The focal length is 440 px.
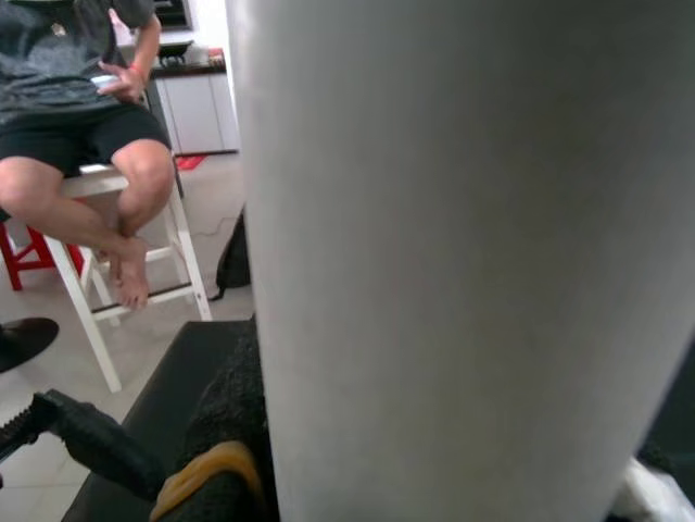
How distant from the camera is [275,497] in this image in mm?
64

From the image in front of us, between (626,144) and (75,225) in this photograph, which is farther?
(75,225)

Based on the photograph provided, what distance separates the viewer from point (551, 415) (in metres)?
0.052

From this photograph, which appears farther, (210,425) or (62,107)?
(62,107)

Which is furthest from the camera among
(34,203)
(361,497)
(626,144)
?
(34,203)

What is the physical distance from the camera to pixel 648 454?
0.213 ft

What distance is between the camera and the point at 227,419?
0.063 m

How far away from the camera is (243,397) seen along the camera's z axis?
0.213ft

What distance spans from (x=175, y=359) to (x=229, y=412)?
32.3 cm

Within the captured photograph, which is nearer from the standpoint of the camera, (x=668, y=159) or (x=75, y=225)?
(x=668, y=159)

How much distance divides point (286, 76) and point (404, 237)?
0.021 meters

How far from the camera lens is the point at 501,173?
0.042 meters

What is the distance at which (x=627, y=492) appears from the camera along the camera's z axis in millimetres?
63

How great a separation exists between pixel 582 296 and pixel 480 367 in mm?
14

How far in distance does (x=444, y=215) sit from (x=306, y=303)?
2.0 centimetres

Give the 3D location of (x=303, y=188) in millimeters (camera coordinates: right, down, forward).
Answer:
(-5, -8, 48)

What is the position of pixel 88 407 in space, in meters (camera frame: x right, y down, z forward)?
(-0.088, 0.051, 0.148)

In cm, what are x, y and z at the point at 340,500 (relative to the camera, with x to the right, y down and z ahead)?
(-0.1, 3.4, 6.2)

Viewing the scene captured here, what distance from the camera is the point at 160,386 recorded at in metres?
0.327

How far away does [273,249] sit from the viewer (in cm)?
5.5

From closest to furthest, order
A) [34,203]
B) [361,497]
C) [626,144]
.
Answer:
[626,144], [361,497], [34,203]
